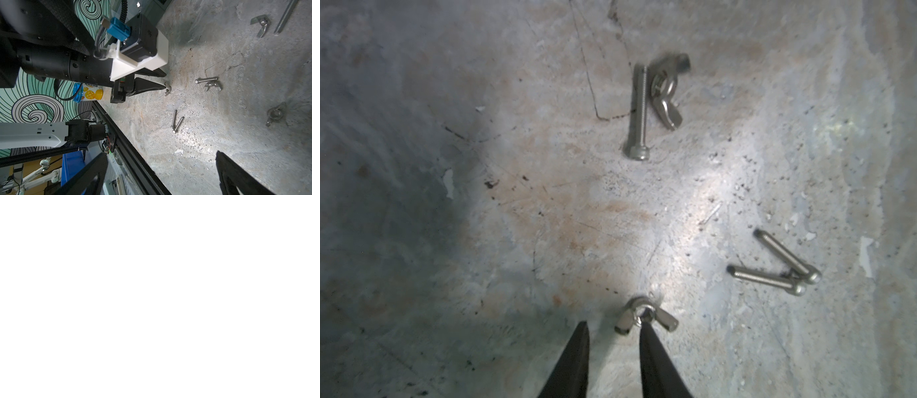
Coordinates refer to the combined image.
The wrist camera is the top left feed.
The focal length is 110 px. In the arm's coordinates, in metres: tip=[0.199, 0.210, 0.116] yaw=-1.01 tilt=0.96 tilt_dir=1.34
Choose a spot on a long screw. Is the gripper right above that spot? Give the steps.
Long screw: pixel (285, 16)
Spot straight below the gripper: (210, 139)
Gap right in the picture ≈ 0.096 m
Gap up in the picture ≈ 0.140 m
Picture right, in the arm's axes = (cos(yaw), sin(yaw)) = (cos(-1.01), sin(-1.01)) = (0.532, -0.847)
Picture up, in the arm's axes = (-sin(yaw), cos(yaw)) = (0.847, 0.532)
Move = gap right × picture right + gap up × picture up = 0.096 × (0.532, -0.847) + 0.140 × (0.847, 0.532) = (0.170, -0.007) m
Goal = tip + move = (0.199, 0.210) + (0.170, -0.007) = (0.369, 0.203) m
Length of the move = √(0.170² + (-0.007)²) = 0.170 m
Lined up (within 0.02 m)? 0.170 ≥ 0.02, so no
